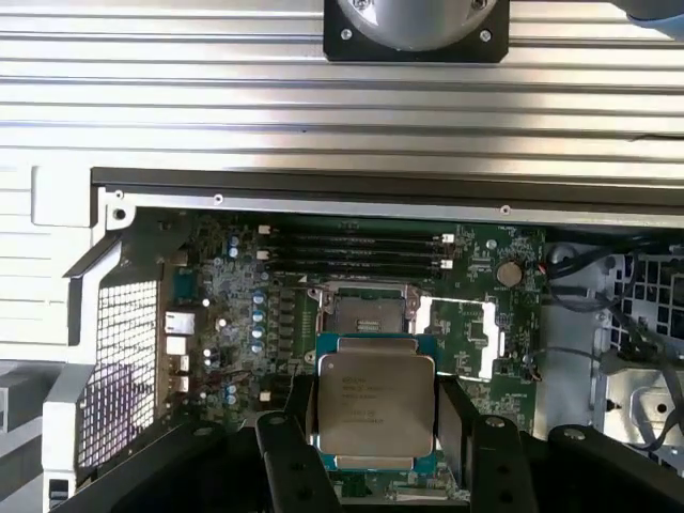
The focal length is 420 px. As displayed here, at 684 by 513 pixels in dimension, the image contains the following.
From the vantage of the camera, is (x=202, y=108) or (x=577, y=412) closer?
(x=202, y=108)

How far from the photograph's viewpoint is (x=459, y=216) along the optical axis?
20.3 centimetres

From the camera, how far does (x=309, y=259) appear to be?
353mm

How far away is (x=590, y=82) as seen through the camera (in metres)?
0.20

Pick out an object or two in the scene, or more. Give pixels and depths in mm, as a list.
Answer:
- cpu (374,403): 157 mm

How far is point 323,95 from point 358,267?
176mm

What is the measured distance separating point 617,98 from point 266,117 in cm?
16.6

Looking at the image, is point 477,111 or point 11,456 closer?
point 477,111

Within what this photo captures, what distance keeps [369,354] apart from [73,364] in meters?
0.17

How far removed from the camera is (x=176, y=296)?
0.34 m

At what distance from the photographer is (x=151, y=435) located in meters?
0.32

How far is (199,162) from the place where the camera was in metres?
0.20

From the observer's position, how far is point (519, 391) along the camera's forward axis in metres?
0.35

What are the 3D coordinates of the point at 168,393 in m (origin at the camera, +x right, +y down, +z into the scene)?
(-0.142, 0.108, 0.342)

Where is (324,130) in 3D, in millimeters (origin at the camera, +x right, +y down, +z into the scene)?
(-9, -62, 202)

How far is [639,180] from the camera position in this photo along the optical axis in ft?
0.65

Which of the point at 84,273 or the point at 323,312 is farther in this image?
the point at 323,312
